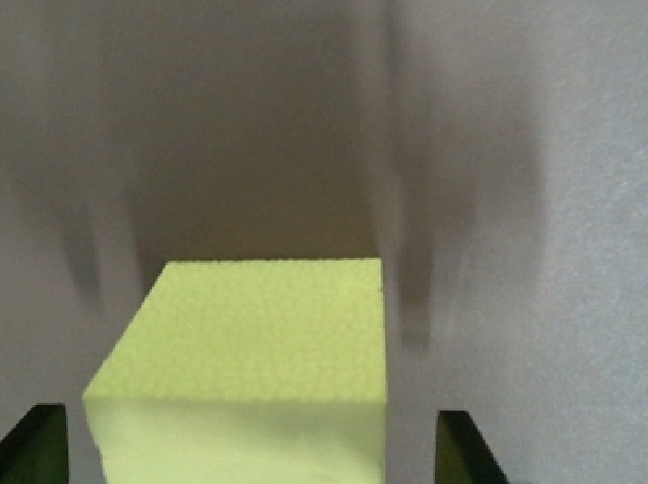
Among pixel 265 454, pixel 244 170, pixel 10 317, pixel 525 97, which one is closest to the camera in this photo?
pixel 265 454

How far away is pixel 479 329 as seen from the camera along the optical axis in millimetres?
170

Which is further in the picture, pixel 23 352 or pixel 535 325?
pixel 23 352

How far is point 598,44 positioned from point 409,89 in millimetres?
42

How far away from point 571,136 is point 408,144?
3.7cm

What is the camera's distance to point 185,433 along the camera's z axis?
11.8cm

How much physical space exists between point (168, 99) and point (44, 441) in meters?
0.09

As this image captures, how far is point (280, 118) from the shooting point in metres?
0.16

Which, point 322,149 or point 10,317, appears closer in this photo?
point 322,149

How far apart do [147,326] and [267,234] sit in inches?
1.72

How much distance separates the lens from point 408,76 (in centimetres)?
14.6

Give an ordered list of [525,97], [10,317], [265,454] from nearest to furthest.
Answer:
[265,454], [525,97], [10,317]

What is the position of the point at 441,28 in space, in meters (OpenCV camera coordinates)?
(0.027, -0.049, 0.141)

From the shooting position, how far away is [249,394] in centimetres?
11.5

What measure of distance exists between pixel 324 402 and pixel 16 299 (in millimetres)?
134

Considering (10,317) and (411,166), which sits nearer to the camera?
(411,166)

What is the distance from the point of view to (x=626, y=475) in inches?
7.01

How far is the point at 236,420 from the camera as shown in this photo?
4.54 inches

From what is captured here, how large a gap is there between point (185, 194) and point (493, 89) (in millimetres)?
85

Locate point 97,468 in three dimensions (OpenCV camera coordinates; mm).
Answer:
(-81, 81, 224)

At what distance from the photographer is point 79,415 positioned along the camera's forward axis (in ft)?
0.70

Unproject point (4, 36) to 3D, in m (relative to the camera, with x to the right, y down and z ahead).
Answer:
(-0.088, -0.057, 0.164)

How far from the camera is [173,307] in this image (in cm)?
15.0
